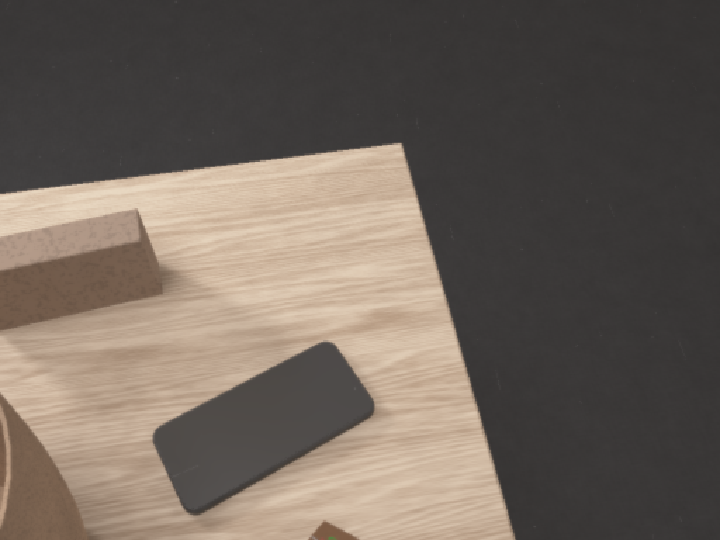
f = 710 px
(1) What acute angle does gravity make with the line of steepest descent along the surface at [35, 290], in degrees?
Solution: 0°
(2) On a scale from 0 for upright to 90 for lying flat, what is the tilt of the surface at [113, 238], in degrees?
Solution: 88°
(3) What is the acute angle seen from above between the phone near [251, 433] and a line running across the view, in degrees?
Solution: 31°
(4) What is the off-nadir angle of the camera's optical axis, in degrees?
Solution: 37°
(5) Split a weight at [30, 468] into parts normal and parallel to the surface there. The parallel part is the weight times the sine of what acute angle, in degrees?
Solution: 89°
